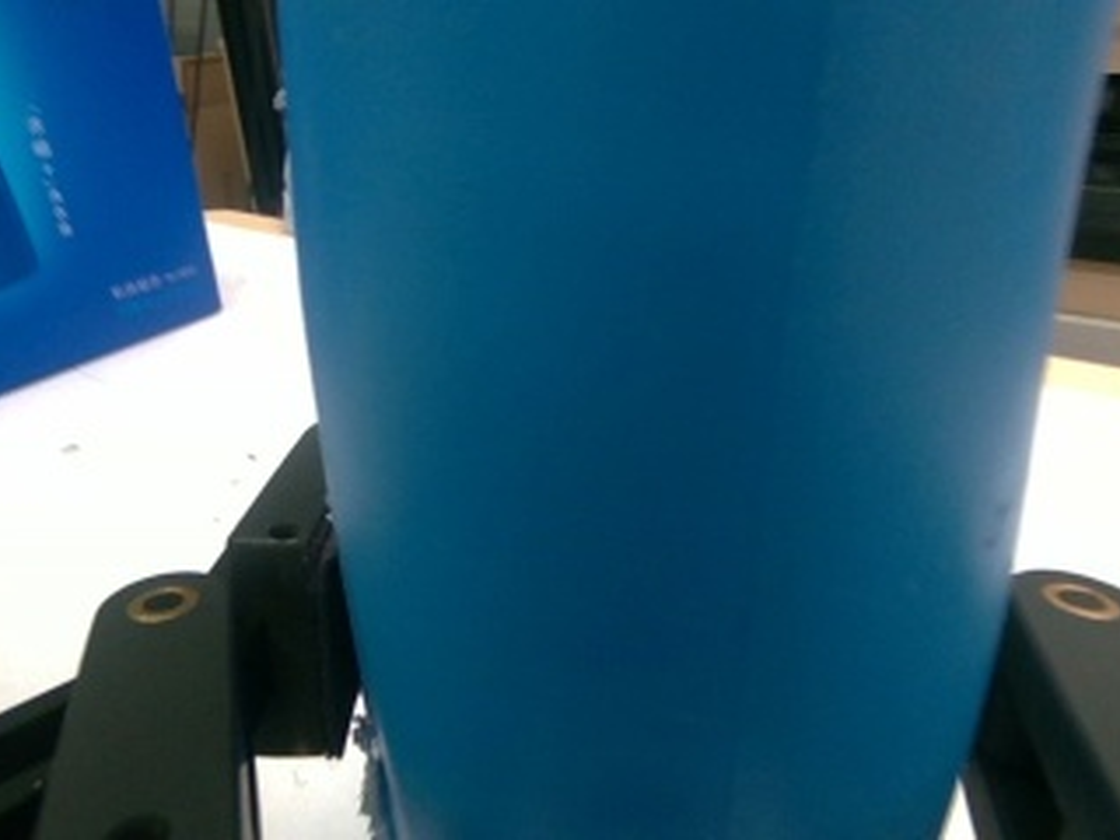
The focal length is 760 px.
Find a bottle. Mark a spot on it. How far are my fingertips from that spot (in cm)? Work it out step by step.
Where the fingertips would meet: pixel (567, 463), depth ≈ 11.2 cm
Bottle: pixel (694, 404), depth ≈ 4.5 cm
Ahead = object depth − fingertip depth = 4.5 − 11.2 = -6.7 cm
Right of the fingertips ≈ 0.2 cm
Down from the fingertips ≈ -0.7 cm
Straight-line distance = √(ahead² + right² + down²) = √((-6.7)² + 0.2² + (-0.7)²) = 6.7 cm
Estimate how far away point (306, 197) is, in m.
0.06
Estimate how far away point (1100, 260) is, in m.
2.40
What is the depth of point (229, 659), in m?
0.07
